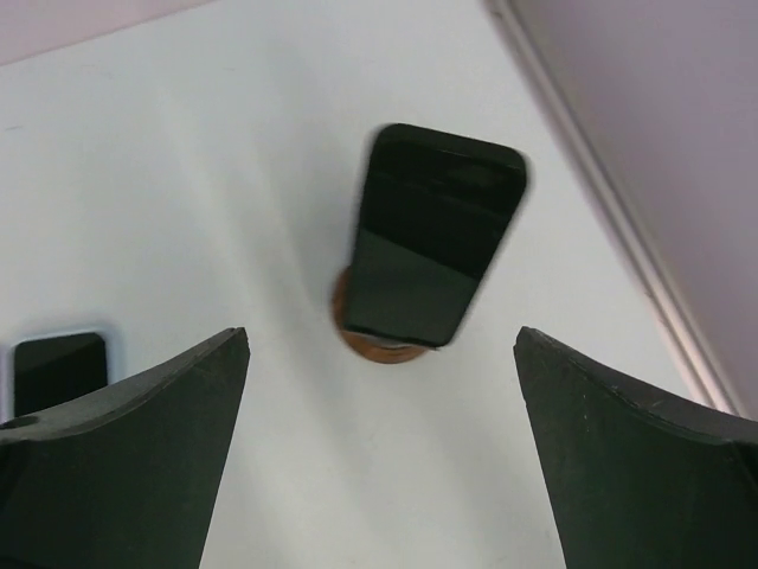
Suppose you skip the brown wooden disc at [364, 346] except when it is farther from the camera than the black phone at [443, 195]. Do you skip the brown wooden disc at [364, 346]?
no

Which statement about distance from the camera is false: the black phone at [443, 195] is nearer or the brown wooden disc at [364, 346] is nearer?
the brown wooden disc is nearer

